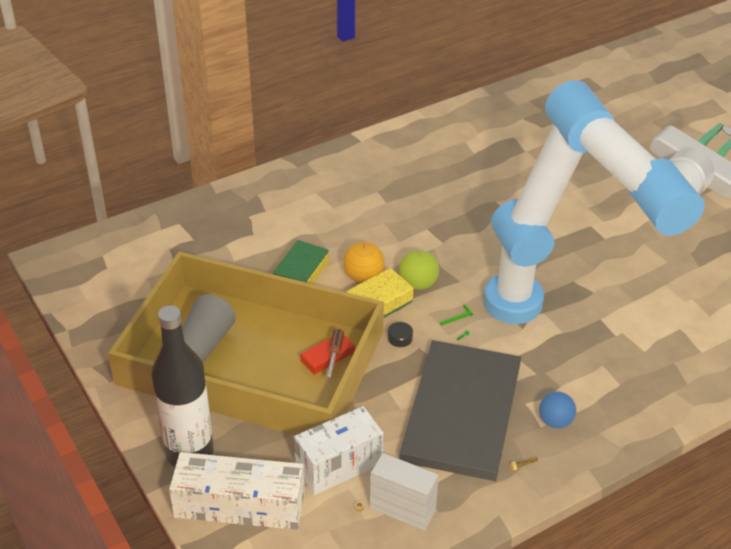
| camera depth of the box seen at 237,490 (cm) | 168 |
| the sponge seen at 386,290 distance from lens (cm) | 204 |
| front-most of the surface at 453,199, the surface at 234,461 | surface at 234,461 |
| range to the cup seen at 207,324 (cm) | 192 |
